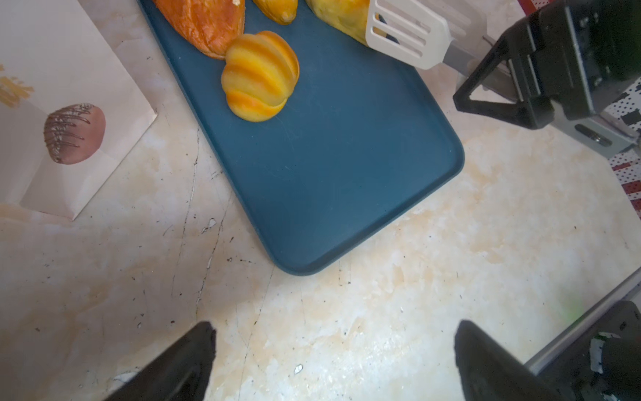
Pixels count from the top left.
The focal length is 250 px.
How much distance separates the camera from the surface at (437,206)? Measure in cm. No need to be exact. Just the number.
29
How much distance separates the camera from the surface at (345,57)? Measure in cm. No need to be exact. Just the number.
31
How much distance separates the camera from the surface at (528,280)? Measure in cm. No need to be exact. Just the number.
30
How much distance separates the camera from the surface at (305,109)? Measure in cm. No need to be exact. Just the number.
28
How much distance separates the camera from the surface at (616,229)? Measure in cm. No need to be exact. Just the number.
35
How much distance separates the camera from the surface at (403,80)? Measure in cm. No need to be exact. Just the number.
32
